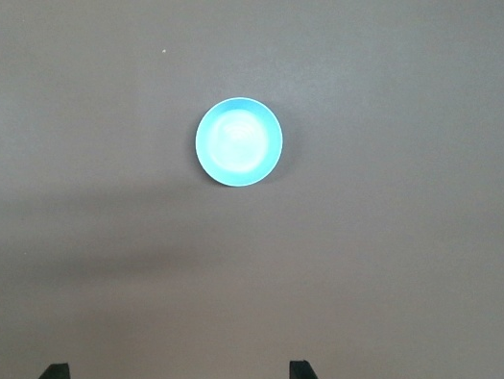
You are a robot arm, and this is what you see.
What's the actual width across the blue bowl at [239, 139] in centimeters? A rough figure will do.
Answer:
12cm
Tell me how far into the scene the blue bowl at [239, 139] sits, measured from the camera. (in centimeters) A rough figure will do.
Answer:
55cm
